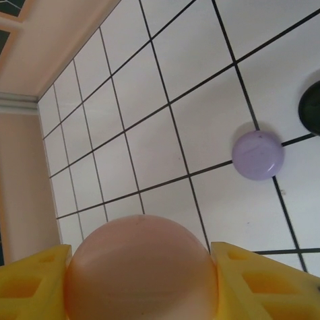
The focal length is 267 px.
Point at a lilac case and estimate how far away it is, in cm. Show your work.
Position in the image: (256, 155)
Edges: (258, 130), (258, 180)
Apparent size = 180 − 130 = 50 px
Actual size ≈ 4.9 cm
Depth = focal length × actual size ÷ apparent size = 267 × 4.9 ÷ 50 = 26.2 cm
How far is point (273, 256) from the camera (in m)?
0.266
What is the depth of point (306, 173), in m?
0.242
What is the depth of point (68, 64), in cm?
55.6
